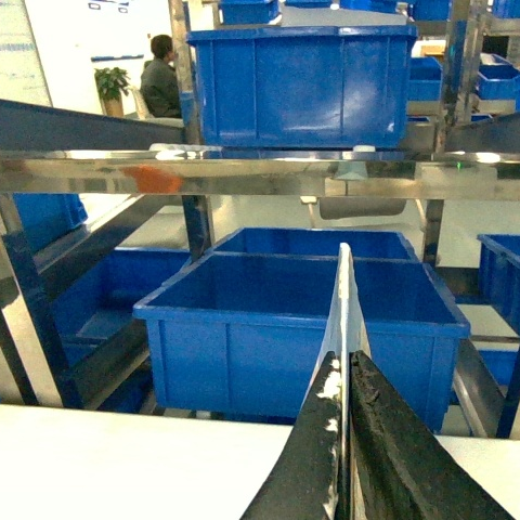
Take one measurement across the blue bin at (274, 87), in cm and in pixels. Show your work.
Real size ≈ 32.0 cm
Opposite edges: (198, 87), (406, 87)
Size in the image = 406 − 198 = 208 px
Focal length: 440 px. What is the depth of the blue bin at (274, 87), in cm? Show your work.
Distance = focal length × real size ÷ size in the image = 440 × 32.0 ÷ 208 = 67.7 cm
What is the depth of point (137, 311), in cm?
62.0
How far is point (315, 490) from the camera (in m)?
0.062
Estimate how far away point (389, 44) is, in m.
0.630
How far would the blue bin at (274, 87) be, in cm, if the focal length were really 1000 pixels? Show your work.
Distance = focal length × real size ÷ size in the image = 1000 × 32.0 ÷ 208 = 153.8 cm
